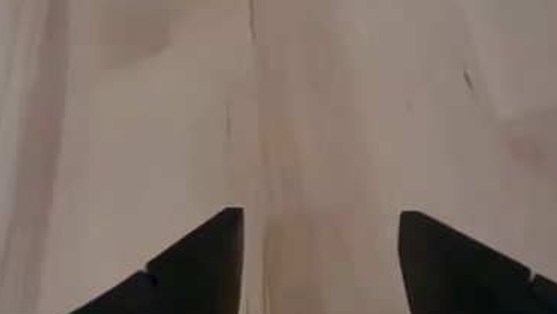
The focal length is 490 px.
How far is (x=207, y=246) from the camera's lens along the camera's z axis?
0.278 ft

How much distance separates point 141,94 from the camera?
0.248 m

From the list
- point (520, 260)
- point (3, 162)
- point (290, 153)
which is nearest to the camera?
point (520, 260)

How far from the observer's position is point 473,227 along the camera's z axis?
164 millimetres

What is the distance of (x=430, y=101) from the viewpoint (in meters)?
0.189

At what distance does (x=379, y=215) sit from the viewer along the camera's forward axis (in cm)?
17.8

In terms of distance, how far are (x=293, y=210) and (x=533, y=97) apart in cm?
9.8

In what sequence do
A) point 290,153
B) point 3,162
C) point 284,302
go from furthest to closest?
point 3,162 → point 290,153 → point 284,302

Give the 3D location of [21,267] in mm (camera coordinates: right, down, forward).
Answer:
(-120, 52, 230)

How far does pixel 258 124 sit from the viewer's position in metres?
0.214

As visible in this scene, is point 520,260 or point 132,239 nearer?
point 520,260

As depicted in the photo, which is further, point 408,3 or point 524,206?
point 408,3

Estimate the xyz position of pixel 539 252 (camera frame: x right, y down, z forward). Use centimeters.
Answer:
(8.3, 3.0, 15.4)

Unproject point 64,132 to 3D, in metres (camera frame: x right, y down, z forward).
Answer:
(-0.113, -0.013, 0.258)

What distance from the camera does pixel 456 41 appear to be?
0.640 feet

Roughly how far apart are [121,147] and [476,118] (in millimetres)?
161

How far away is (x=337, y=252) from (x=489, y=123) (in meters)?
0.073

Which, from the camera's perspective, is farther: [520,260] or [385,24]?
[385,24]

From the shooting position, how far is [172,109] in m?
0.236

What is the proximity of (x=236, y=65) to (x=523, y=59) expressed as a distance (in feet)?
0.405

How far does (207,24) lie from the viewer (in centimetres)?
25.1

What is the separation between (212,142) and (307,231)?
0.063 metres

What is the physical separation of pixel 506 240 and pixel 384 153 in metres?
0.053
